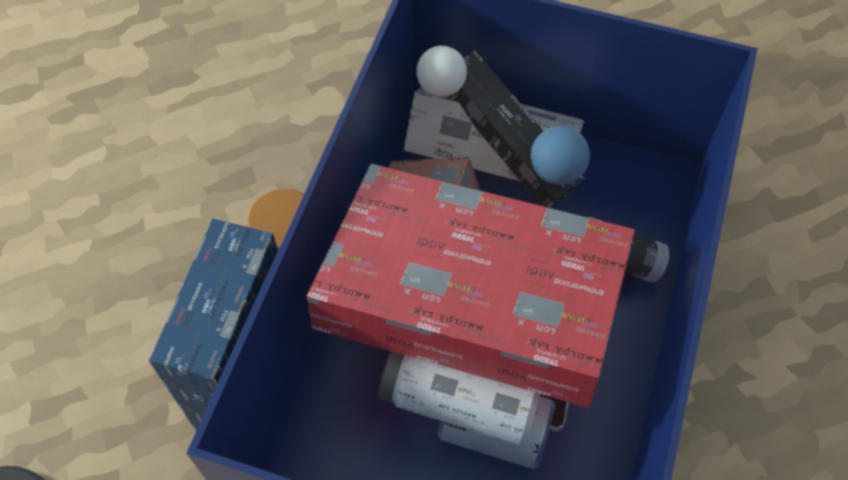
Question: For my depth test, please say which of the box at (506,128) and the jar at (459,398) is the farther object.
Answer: The box

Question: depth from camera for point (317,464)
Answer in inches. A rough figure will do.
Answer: 41 in

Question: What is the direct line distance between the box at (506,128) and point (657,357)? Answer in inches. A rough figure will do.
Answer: 12 in

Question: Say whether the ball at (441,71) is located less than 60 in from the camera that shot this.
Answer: Yep

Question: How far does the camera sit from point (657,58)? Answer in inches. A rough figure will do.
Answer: 43 in

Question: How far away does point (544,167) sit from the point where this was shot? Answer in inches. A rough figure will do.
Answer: 42 in

